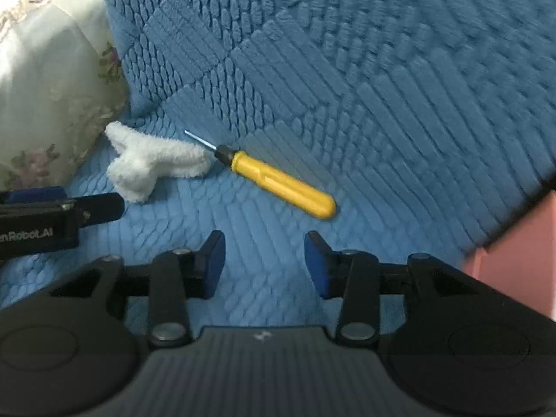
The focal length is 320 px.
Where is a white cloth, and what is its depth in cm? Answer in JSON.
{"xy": [146, 163], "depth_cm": 26.0}
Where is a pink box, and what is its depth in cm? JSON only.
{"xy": [520, 262], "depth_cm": 12.7}
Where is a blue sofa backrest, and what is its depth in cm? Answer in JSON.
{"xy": [346, 22], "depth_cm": 16.7}
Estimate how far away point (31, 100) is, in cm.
22.9
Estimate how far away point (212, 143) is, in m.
0.31
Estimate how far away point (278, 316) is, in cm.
22.1
